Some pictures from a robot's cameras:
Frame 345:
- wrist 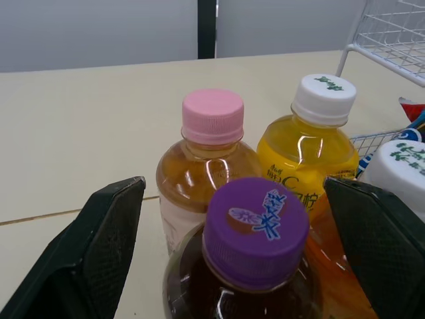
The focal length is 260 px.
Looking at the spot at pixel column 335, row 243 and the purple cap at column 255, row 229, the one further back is the spot at pixel column 335, row 243.
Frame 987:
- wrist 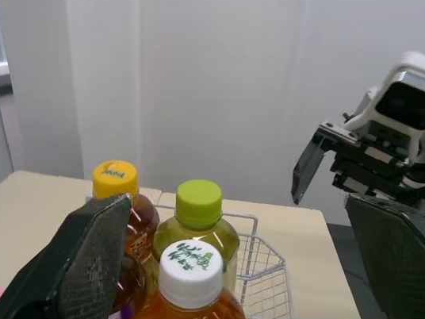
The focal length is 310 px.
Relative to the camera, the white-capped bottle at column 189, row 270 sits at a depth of 13.9 cm.
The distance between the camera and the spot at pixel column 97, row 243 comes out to 7.3 cm.
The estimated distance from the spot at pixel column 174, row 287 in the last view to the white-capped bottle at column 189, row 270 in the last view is 1.0 cm.
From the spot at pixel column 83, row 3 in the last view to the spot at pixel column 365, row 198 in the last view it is 91.1 cm.
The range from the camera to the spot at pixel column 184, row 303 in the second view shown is 14.0 cm.
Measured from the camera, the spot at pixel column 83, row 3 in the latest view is 81.0 cm away.
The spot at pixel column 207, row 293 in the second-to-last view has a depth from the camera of 7.5 cm.
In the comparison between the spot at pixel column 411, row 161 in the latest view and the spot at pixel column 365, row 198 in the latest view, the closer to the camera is the spot at pixel column 365, row 198 in the latest view.
